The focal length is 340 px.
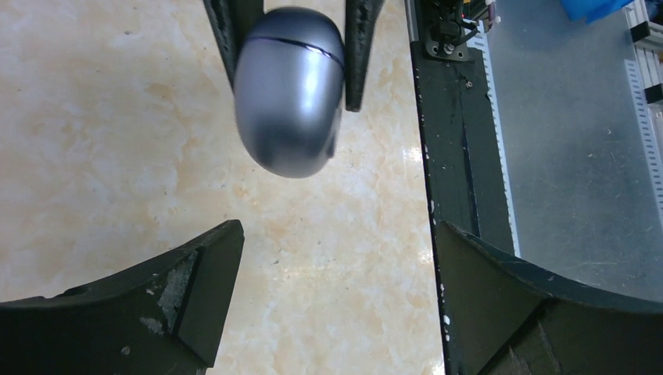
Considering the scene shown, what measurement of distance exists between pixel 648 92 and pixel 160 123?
80.4cm

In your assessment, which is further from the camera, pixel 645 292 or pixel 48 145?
pixel 645 292

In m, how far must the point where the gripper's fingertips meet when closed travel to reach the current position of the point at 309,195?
0.19

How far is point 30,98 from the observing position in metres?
0.26

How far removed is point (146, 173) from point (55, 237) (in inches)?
3.05

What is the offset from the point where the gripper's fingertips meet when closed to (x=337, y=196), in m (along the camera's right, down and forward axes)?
(0.000, -0.010, 0.196)

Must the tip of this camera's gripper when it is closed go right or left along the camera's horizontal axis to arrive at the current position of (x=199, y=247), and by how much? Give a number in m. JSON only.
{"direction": "left", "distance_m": 0.044}

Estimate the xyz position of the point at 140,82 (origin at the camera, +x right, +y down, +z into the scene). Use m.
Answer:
(-0.171, -0.091, 0.291)

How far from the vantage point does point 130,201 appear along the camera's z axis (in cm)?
27.2

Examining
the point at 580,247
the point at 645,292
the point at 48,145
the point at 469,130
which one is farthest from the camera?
the point at 645,292

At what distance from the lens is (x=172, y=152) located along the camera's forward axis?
0.29 meters

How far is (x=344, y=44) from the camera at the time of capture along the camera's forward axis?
10.0 cm

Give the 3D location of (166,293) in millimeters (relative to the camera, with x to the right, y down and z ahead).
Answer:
(-44, 27, 85)

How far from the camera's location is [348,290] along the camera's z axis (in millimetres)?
332

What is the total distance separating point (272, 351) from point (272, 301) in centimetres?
4.3

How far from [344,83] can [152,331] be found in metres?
0.08

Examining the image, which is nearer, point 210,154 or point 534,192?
point 210,154

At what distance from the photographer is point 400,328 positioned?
34.6 centimetres

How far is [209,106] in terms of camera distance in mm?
311

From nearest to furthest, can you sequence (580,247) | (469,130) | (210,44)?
(210,44)
(469,130)
(580,247)

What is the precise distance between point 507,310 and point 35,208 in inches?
12.30

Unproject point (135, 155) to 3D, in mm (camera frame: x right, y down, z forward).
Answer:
(-168, -26, 280)

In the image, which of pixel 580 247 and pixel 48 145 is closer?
pixel 48 145

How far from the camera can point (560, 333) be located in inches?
2.55

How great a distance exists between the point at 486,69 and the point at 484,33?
0.06 metres

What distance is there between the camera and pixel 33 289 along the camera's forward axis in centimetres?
23.8

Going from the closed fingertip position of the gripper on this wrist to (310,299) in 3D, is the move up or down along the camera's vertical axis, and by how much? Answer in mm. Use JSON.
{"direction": "down", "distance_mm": 85}
